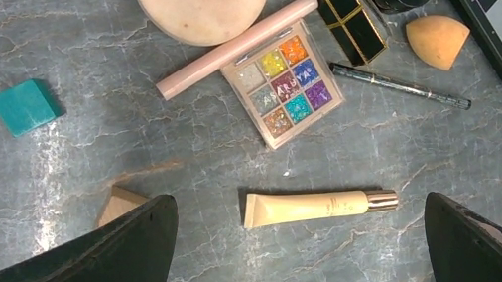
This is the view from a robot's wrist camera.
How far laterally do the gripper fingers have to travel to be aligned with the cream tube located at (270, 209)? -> 22 mm left
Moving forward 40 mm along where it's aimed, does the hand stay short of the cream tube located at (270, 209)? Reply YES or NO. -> YES
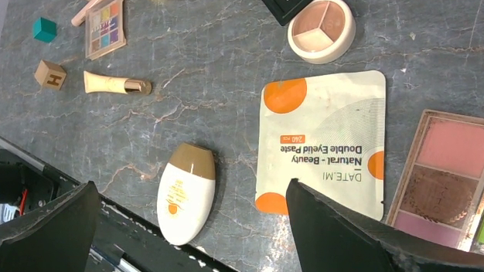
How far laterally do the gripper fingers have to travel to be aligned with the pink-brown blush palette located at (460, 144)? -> 166 mm right
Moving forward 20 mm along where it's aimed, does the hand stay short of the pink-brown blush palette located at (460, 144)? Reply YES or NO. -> YES
